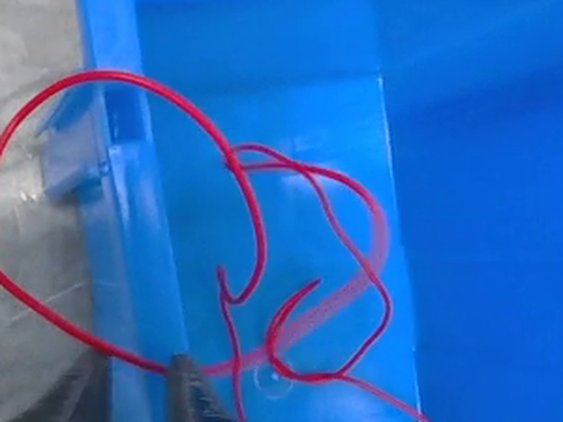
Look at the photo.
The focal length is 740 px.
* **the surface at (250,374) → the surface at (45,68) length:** 0.135 metres
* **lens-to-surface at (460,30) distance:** 0.245 metres
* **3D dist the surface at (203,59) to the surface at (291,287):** 0.103 metres
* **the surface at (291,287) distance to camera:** 0.288 metres
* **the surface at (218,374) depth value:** 0.273 metres
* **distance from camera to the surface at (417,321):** 0.306 metres
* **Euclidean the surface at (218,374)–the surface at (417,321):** 0.086 metres
